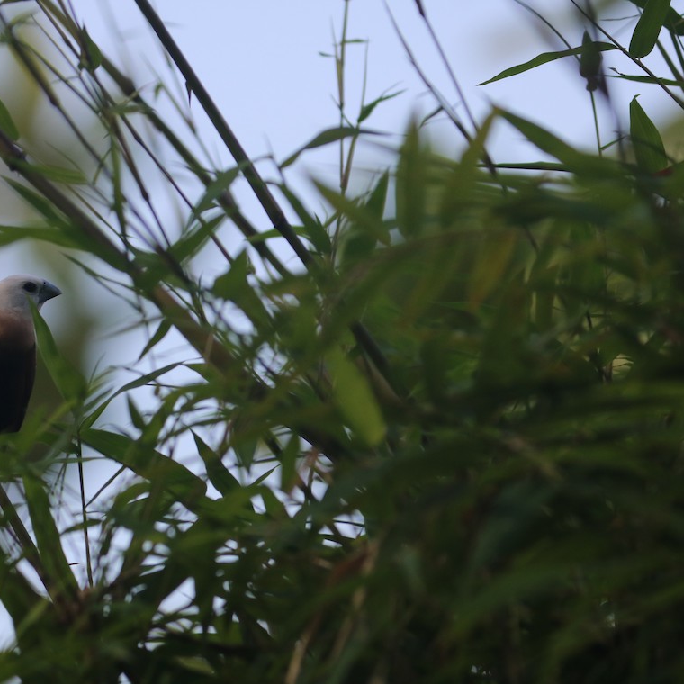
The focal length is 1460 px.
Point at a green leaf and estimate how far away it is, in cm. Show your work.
Position in the image: (552, 58)
Edges: (480, 83), (611, 43)
Size in pixels = sqrt((611 - 480)^2 + (83 - 43)^2) = 137 px
Physical size: about 6.5 cm
Distance from the camera = focal length * physical size / size in pixels = 1460 * 6.5 / 137 = 69.3 cm
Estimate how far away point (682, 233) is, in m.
0.543
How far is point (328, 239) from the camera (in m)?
0.652
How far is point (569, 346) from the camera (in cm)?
60.2
